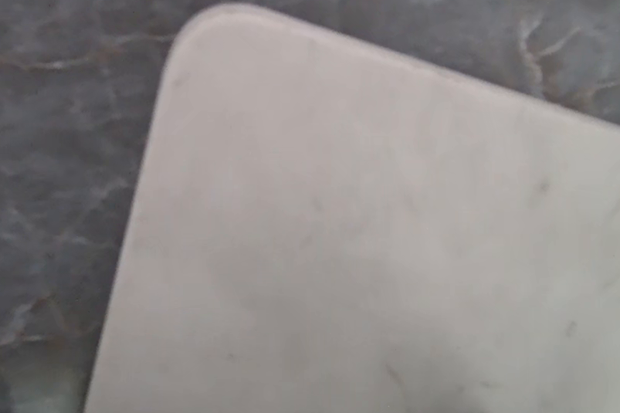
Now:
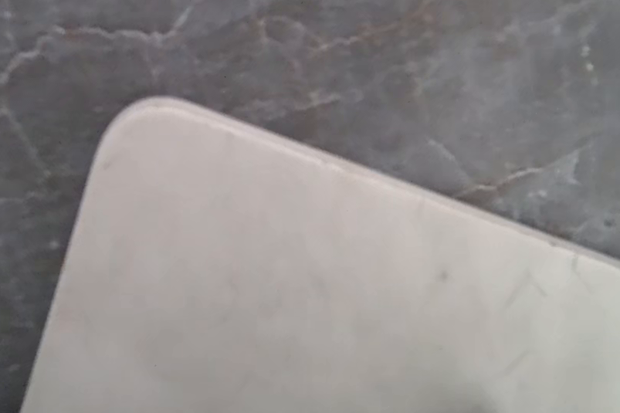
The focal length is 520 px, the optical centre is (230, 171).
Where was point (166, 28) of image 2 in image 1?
out of view
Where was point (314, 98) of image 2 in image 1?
out of view
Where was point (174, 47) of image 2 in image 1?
out of view
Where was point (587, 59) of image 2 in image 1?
out of view
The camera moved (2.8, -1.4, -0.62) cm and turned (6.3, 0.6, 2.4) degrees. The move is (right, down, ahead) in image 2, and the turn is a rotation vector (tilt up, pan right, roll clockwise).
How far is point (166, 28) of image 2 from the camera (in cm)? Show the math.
In image 1: out of view, so can't triangulate
Depth ≈ 8.2 cm
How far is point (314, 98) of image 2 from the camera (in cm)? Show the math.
In image 1: out of view, so can't triangulate
Depth ≈ 8.7 cm
